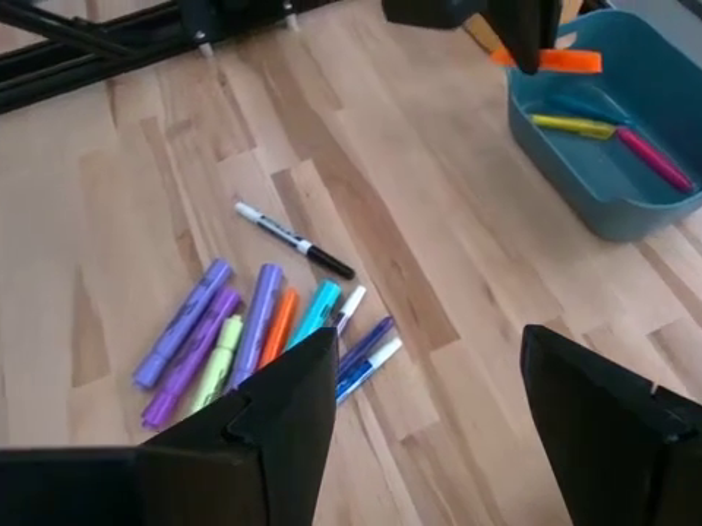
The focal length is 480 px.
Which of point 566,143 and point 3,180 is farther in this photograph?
point 3,180

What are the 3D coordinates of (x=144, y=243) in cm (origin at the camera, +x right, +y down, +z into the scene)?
(-19.3, -1.9, 46.1)

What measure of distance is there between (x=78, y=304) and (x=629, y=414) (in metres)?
0.47

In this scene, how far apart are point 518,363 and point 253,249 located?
0.826ft

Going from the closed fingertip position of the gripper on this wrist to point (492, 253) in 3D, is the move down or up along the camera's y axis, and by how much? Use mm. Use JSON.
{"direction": "up", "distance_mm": 27}

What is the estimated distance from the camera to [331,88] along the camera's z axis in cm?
53.0

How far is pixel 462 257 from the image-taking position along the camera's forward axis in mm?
413

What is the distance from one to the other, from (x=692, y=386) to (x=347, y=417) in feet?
0.87

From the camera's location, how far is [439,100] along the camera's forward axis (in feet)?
1.65

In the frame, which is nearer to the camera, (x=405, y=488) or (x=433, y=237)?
(x=405, y=488)

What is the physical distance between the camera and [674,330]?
0.36 meters

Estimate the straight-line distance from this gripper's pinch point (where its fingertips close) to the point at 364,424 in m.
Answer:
0.27

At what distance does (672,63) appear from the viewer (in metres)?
0.40

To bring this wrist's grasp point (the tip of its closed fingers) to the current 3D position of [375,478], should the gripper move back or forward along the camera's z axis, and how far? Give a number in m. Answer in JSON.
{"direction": "forward", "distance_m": 0.232}

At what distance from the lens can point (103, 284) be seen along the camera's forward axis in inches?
17.52

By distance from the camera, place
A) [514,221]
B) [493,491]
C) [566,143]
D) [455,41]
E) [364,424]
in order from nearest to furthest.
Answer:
1. [493,491]
2. [364,424]
3. [514,221]
4. [566,143]
5. [455,41]

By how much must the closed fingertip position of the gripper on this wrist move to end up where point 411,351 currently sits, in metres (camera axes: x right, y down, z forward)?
(0.030, 0.053, 0.273)

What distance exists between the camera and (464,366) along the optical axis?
369mm

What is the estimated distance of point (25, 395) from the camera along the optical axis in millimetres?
405

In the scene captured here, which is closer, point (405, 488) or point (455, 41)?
point (405, 488)

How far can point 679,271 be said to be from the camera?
1.250 ft

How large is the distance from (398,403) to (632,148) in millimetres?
332

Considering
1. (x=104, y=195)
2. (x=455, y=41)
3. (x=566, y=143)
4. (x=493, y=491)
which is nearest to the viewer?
(x=493, y=491)

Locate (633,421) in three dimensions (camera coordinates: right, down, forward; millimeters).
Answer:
(39, 22, 61)

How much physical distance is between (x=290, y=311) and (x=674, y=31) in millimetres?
2133

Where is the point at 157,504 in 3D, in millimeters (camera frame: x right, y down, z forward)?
(-16, 20, 40)
